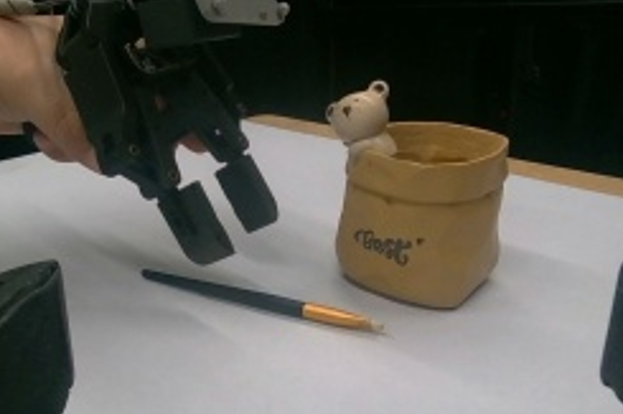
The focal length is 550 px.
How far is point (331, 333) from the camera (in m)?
0.264
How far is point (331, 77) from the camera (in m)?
1.690
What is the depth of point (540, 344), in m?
0.246
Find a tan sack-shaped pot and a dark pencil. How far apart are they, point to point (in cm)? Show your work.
Tan sack-shaped pot: pixel (418, 227), depth ≈ 25.8 cm
Dark pencil: pixel (324, 313), depth ≈ 26.9 cm
Difference across the image ≈ 6.0 cm
Depth difference = 26.9 - 25.8 = 1.1 cm
Total distance = sqrt(difference across the image^2 + depth difference^2) = sqrt(6.0^2 + 1.1^2) = 6.1 cm
